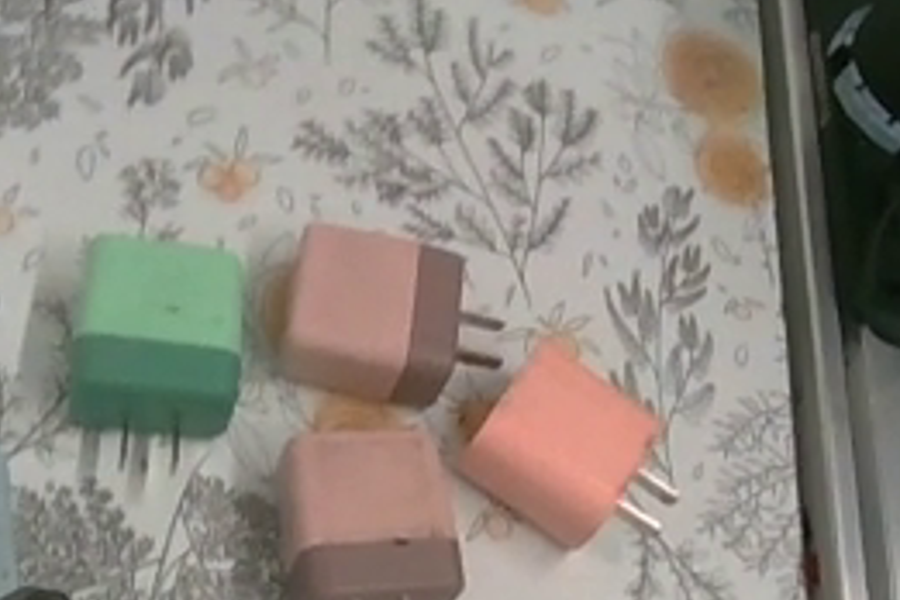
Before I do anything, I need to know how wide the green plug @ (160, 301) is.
4.0 cm
